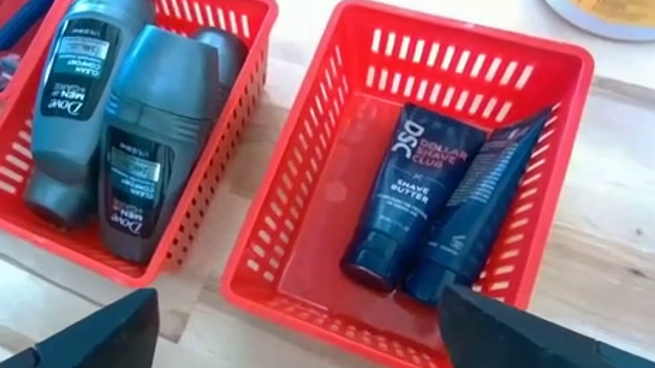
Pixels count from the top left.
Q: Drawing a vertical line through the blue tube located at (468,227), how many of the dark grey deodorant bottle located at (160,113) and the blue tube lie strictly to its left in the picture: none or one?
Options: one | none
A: one
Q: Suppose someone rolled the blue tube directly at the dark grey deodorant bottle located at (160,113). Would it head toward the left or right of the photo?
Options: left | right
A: left
